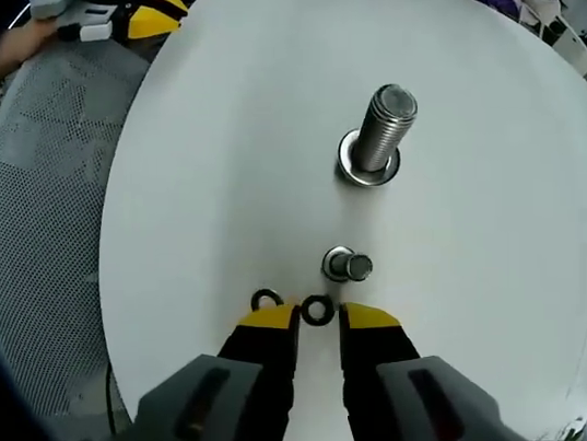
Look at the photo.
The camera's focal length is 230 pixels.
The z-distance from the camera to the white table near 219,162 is 153 mm.
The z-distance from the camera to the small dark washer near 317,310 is 133 mm.
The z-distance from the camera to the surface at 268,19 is 180 mm.
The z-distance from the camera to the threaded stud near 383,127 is 84 mm.
